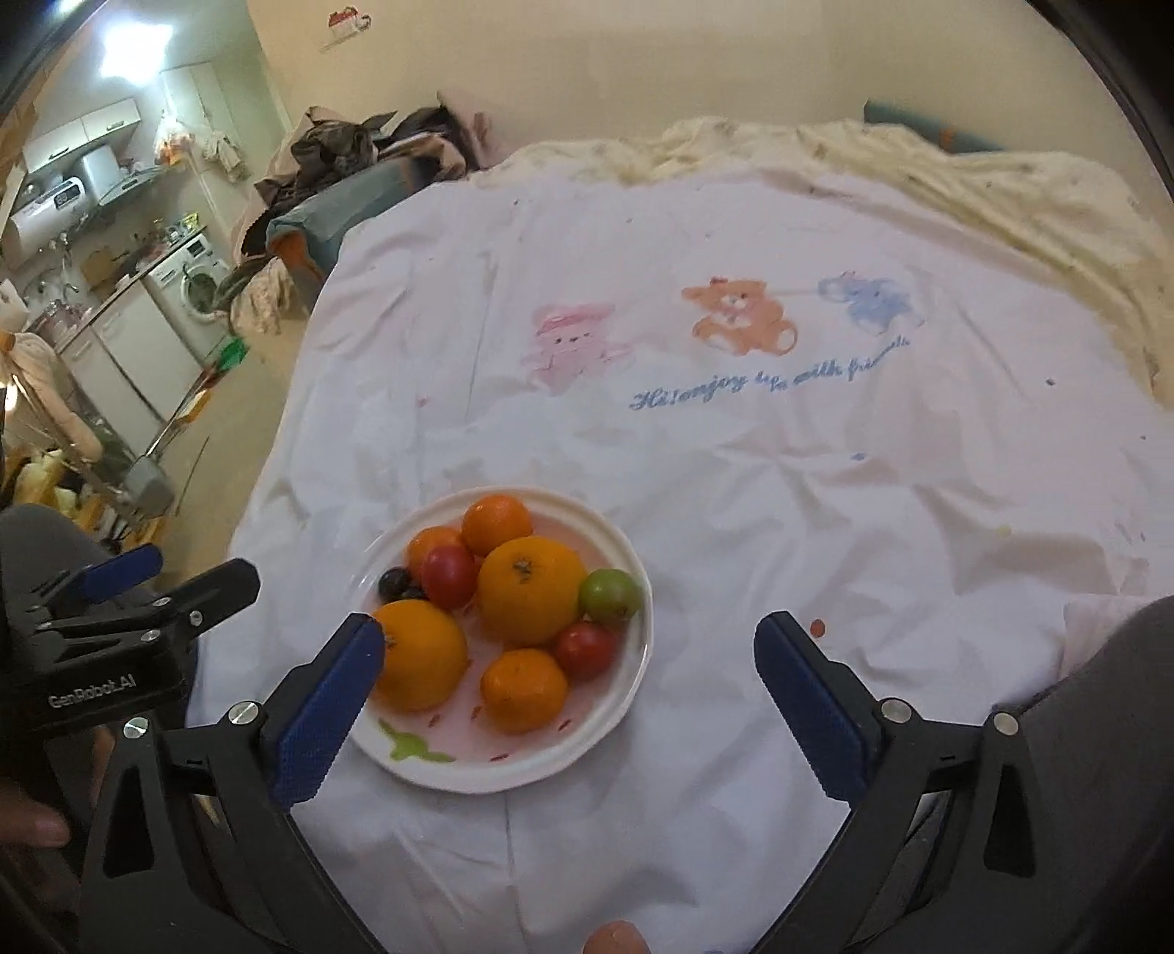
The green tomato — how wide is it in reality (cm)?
3.2
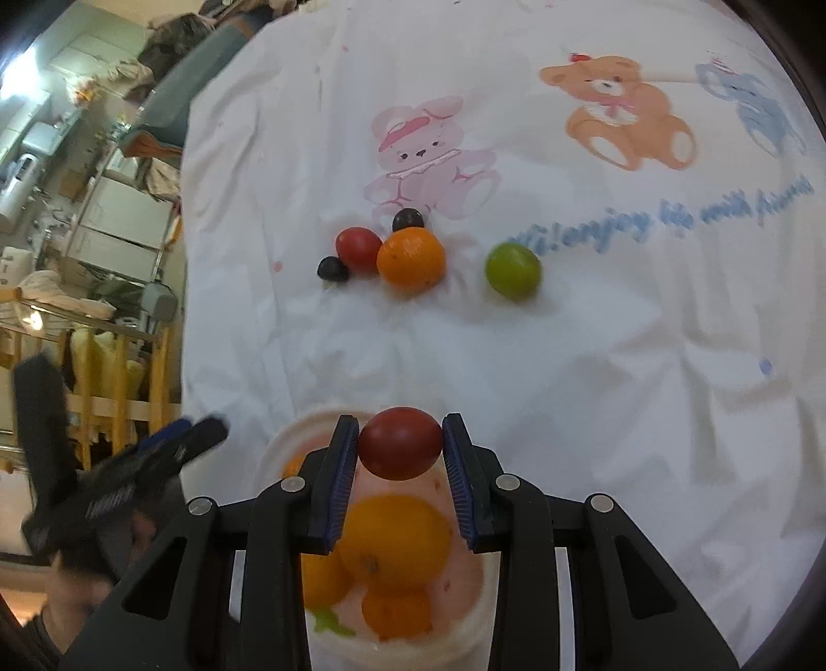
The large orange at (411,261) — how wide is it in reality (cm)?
4.2
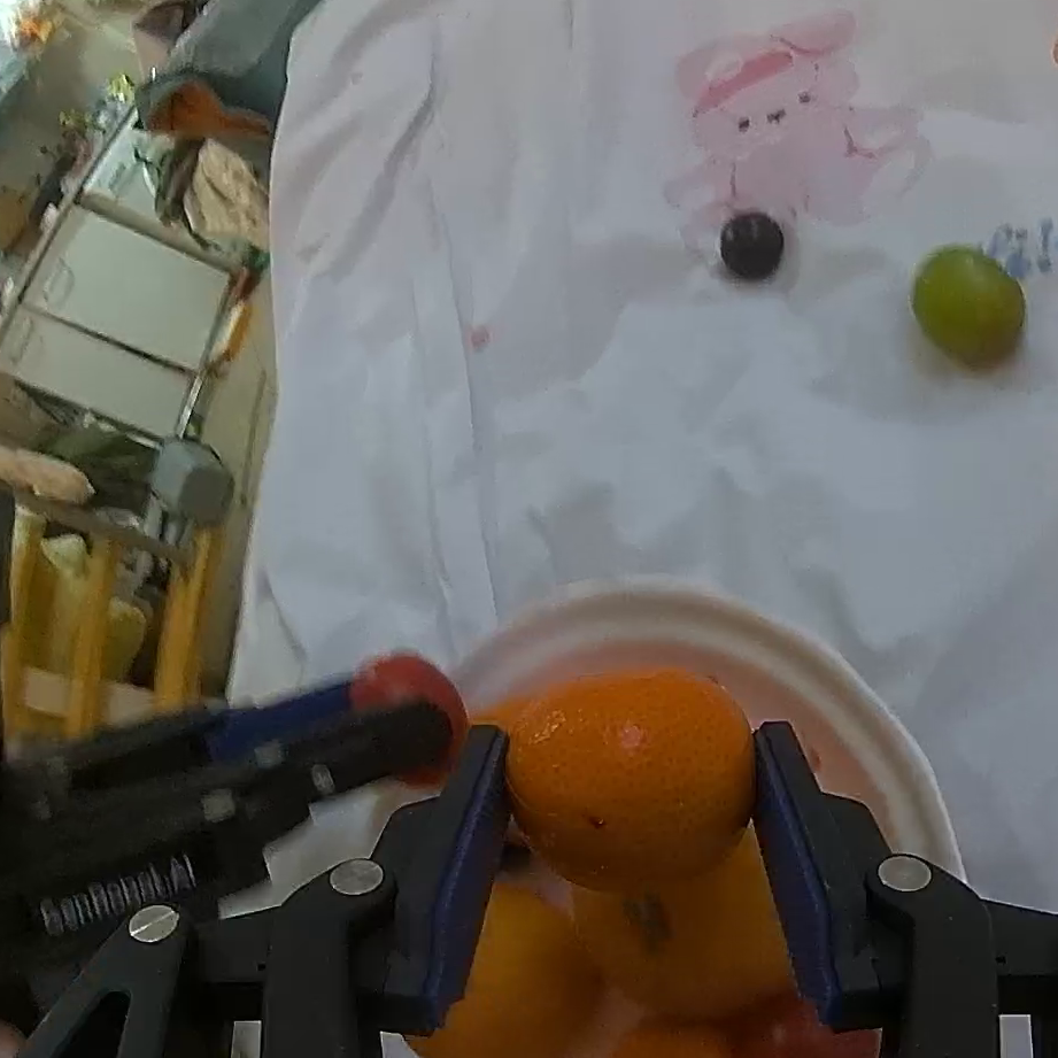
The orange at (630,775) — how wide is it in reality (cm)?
3.9
